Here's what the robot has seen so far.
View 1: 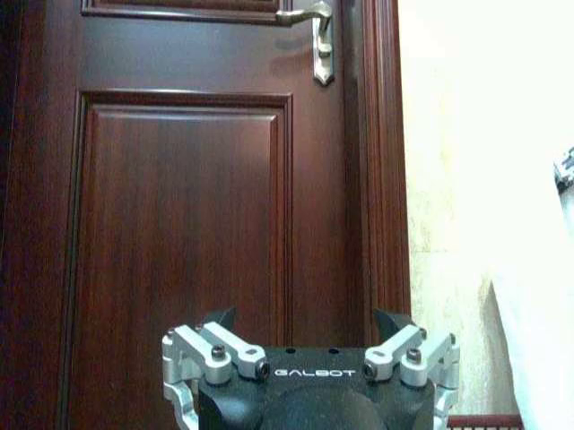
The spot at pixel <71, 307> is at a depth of 53.7 centimetres.
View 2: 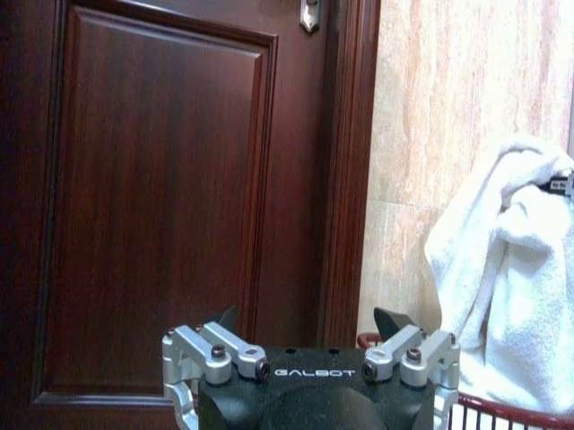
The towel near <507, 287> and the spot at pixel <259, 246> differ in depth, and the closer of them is the towel near <507, 287>.
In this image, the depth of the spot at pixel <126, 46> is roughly 58.1 centimetres.
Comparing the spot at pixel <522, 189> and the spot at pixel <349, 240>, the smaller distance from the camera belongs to the spot at pixel <522, 189>.
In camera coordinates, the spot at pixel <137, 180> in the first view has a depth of 56.8 centimetres.
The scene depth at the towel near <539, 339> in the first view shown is 49.2 centimetres.
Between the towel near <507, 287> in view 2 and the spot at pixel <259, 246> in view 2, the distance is 44.0 centimetres.
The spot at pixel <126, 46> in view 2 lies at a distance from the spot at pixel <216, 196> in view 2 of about 28.6 centimetres.
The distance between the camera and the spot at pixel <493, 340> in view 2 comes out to 43.7 centimetres.
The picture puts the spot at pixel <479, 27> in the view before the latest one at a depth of 55.2 centimetres.
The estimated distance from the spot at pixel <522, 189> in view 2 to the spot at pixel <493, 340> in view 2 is 17.5 centimetres.
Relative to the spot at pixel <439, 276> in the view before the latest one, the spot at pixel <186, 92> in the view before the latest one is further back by 9.6 centimetres.
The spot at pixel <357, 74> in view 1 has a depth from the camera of 55.2 centimetres.
